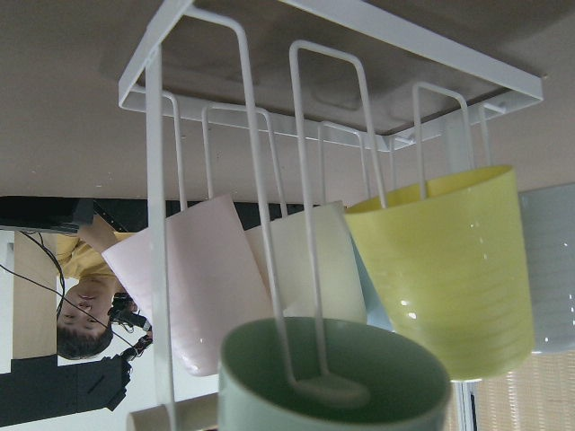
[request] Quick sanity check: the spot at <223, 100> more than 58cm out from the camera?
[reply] no
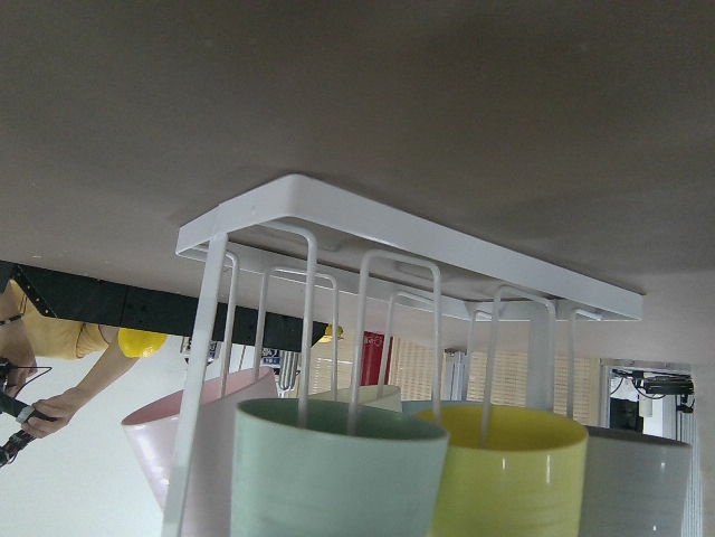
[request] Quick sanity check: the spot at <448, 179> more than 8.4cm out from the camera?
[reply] yes
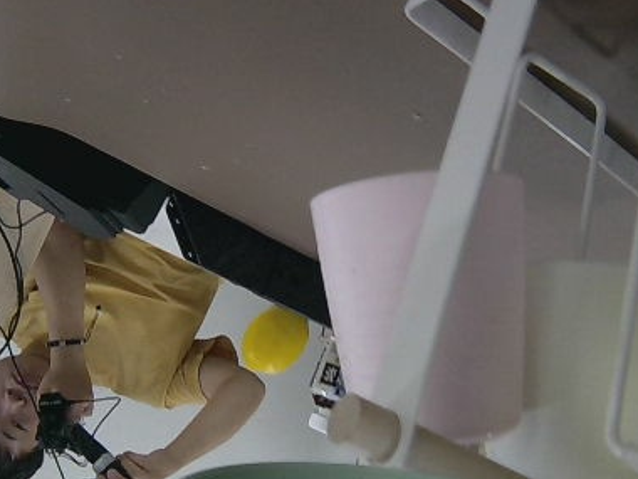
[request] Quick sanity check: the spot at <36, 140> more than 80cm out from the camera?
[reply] no
